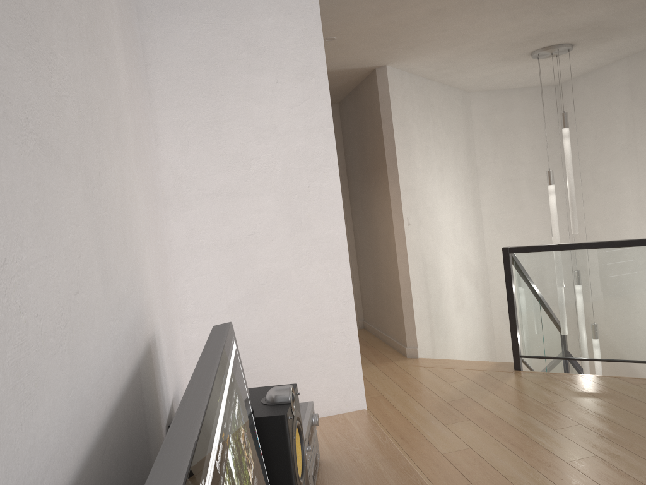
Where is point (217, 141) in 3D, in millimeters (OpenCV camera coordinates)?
(-350, -338, 1866)

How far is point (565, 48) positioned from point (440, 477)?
4.04 metres

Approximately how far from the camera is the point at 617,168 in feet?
20.7

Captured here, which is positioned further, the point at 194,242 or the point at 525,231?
the point at 525,231

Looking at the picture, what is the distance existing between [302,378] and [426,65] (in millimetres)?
4079

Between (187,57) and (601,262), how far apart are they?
346cm

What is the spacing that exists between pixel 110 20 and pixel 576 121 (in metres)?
6.86

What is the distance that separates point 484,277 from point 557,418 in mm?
3532

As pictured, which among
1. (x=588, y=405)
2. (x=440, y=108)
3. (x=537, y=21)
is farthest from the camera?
(x=440, y=108)

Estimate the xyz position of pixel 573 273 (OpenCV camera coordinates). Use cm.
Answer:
(189, 23, 423)

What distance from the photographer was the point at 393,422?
3756 mm

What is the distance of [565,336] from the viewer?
4311 mm

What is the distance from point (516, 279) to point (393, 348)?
165 centimetres

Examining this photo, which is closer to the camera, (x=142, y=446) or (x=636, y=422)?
(x=142, y=446)

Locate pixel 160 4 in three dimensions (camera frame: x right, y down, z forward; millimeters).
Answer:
(-527, -772, 1814)

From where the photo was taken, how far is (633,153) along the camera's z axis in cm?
606

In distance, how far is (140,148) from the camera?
4.41ft

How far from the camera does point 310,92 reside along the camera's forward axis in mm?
1921

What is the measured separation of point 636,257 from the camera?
3.98m

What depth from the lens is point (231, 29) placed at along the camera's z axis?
73.3 inches

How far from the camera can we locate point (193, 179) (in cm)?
185

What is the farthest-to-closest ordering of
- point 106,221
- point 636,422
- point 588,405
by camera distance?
point 588,405, point 636,422, point 106,221

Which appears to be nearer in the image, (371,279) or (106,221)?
(106,221)
